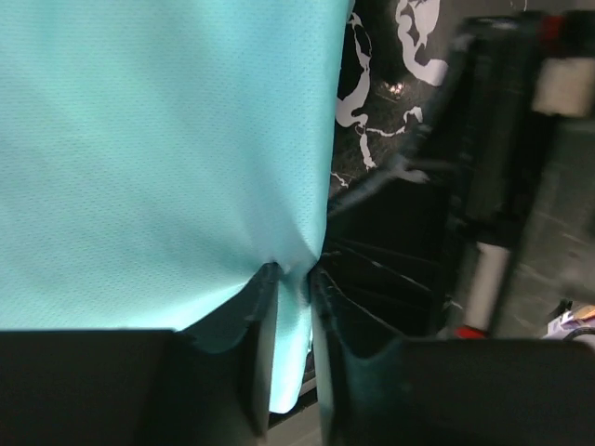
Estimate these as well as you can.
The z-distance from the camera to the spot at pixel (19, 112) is 11.0 cm.
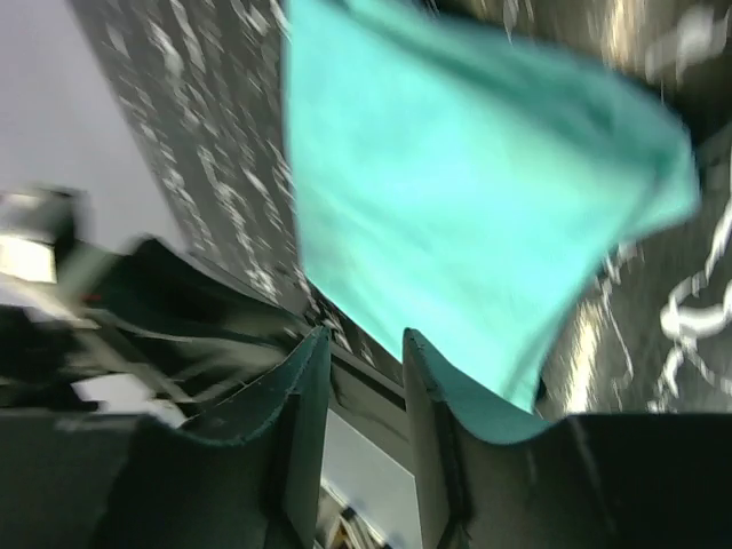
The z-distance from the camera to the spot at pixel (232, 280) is 64.0 cm.
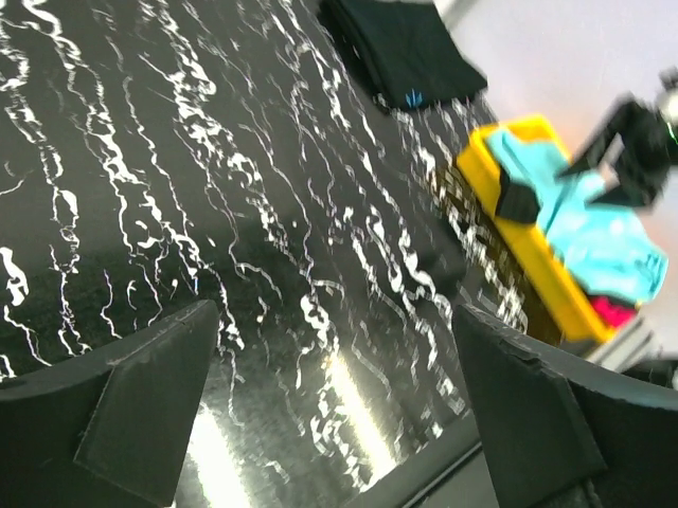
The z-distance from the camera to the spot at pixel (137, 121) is 45.1 cm.
